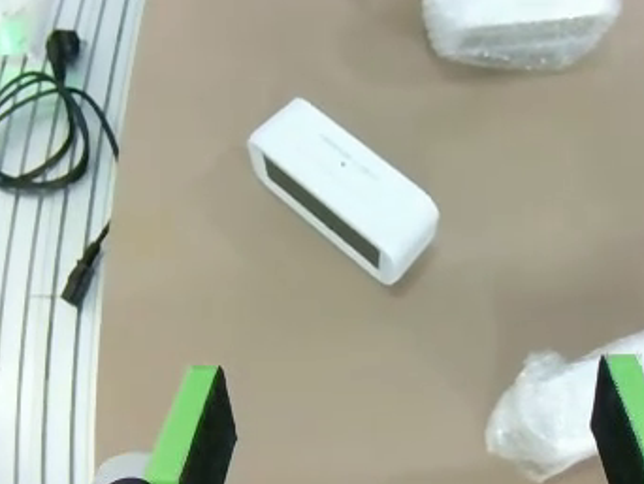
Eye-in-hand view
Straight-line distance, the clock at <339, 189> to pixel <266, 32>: 8.2 inches.
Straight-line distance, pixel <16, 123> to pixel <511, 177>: 21.3 inches.
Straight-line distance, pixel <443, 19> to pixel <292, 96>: 5.5 inches.
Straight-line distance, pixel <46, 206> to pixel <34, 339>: 5.5 inches.
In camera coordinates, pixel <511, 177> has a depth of 20.2 inches.
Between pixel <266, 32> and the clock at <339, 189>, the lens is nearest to the clock at <339, 189>.
